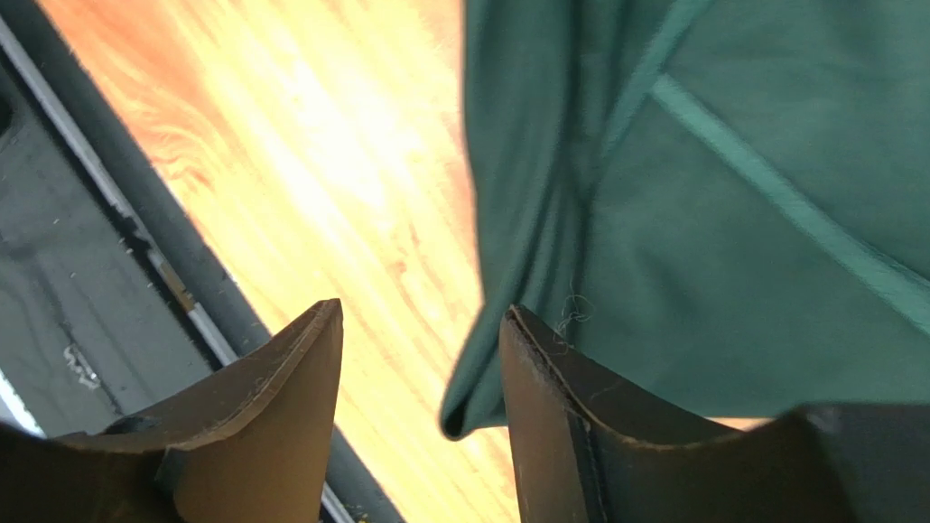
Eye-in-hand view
The remaining forward travel before the fingers are even with the napkin near (801, 194) is 65 mm.
The horizontal offset in the image from the tool tip to the napkin near (801, 194) is 137 mm to the right.
